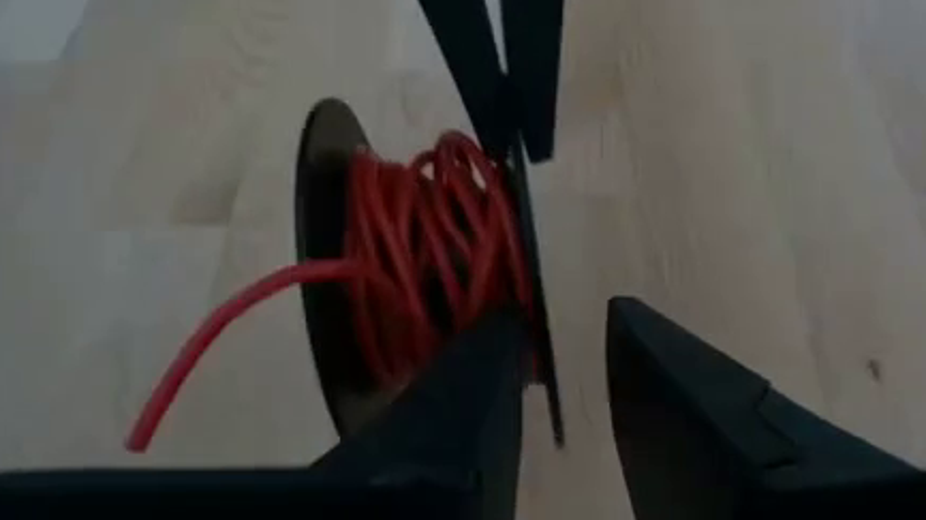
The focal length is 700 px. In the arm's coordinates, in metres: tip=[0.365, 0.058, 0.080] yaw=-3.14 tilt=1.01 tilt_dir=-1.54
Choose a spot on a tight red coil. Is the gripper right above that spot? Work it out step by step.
Tight red coil: pixel (430, 240)
Going straight down, the gripper lands at: (554, 482)
Gap right in the image ≈ -0.023 m
Gap up in the image ≈ 0.016 m
Image right, in the arm's axes = (cos(yaw), sin(yaw)) = (cos(-3.14), sin(-3.14)) = (-1.000, -0.002)
Image up, in the arm's axes = (-sin(yaw), cos(yaw)) = (0.002, -1.000)
Move = gap right × image right + gap up × image up = -0.023 × (-1.000, -0.002) + 0.016 × (0.002, -1.000) = (0.023, -0.016) m
New position = tip + move = (0.365, 0.058) + (0.023, -0.016) = (0.388, 0.042) m
Distance to move = √(0.023² + (-0.016)²) = 0.028 m
Lined up (within 0.02 m)? 0.028 ≥ 0.02, so no
